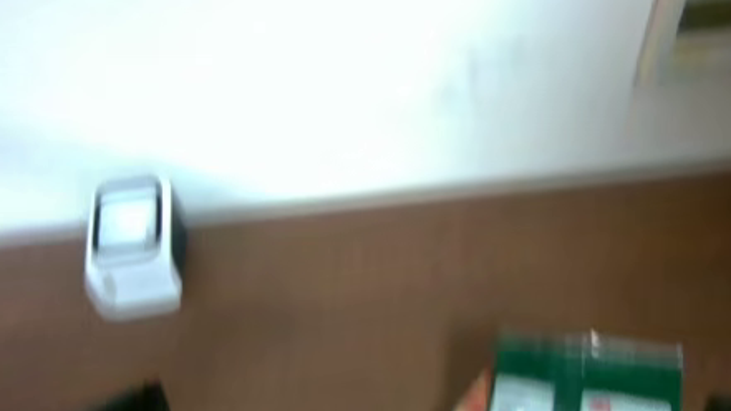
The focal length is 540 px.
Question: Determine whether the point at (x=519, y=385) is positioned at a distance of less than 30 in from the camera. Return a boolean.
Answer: True

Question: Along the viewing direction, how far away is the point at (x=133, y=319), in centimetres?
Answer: 61.2 cm.

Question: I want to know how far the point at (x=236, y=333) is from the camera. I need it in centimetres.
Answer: 58.0 cm.

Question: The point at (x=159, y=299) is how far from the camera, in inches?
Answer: 24.1 in.

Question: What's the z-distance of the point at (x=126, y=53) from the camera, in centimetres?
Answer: 56.5 cm.

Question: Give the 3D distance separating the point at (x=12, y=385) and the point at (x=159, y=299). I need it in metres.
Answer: 0.156 m.

